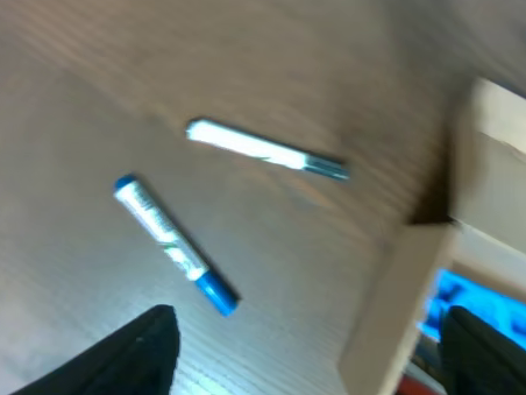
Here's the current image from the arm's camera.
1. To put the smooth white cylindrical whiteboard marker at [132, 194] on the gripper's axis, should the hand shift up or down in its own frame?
down
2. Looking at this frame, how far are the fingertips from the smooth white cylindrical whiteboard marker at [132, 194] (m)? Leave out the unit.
0.247
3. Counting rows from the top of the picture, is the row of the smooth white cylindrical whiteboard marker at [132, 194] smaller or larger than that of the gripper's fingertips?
smaller
